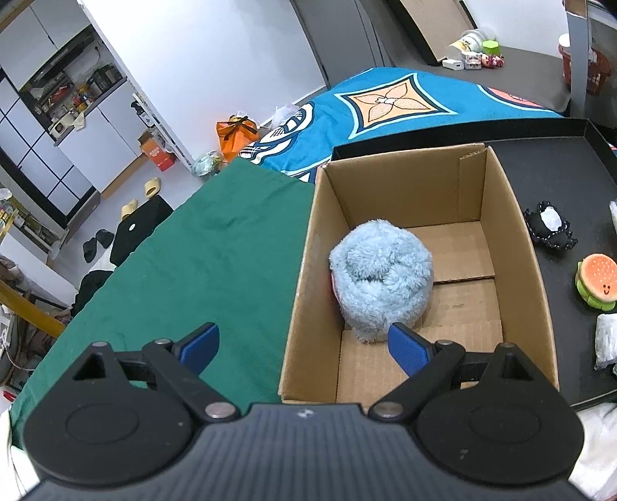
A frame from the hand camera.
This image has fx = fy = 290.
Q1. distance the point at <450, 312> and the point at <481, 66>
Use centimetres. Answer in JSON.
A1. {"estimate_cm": 64}

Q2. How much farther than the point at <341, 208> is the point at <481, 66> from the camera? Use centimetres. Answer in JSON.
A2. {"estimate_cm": 21}

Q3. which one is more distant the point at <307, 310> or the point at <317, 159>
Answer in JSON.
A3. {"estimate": "point at <317, 159>"}

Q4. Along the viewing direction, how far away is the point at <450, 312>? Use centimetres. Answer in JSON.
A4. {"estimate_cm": 21}

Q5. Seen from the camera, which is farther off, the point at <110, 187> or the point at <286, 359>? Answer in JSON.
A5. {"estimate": "point at <110, 187>"}

